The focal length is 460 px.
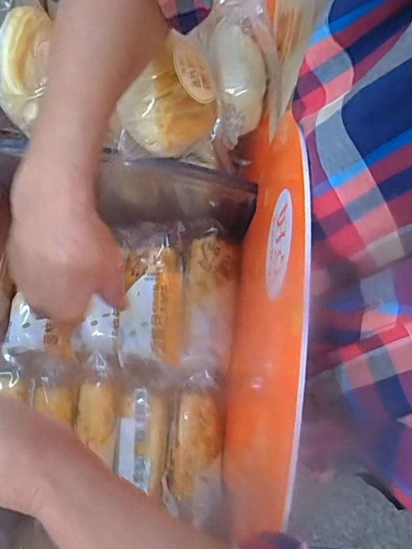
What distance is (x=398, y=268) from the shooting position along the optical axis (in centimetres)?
22.1

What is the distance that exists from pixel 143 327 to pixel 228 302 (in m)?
0.08

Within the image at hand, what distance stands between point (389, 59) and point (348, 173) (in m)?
0.05

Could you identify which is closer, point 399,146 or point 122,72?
point 399,146

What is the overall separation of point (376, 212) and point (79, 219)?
0.16 meters

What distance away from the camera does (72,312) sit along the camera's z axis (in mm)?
301

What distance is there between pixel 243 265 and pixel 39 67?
23.9 centimetres

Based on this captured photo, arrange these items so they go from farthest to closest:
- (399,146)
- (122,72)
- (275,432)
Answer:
(275,432), (122,72), (399,146)

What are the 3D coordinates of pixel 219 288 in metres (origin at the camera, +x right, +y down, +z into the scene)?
(0.006, 0.015, 0.427)

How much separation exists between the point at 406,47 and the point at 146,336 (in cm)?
30.2

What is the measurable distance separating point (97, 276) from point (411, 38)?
0.21 meters

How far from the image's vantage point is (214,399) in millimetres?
437

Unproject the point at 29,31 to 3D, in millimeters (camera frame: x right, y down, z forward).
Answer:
(-147, -194, 369)

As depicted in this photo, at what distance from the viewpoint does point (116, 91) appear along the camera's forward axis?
0.954 ft

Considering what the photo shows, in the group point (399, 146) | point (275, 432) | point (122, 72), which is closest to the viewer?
point (399, 146)

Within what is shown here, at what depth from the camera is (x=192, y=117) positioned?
37.7cm

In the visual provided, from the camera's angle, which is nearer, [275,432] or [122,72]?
[122,72]

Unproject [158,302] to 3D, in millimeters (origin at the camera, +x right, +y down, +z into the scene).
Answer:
(-49, 28, 423)

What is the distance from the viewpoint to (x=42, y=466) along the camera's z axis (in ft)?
0.66

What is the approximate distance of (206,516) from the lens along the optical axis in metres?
0.40

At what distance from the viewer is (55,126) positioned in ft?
0.84

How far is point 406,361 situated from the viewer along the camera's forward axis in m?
0.23
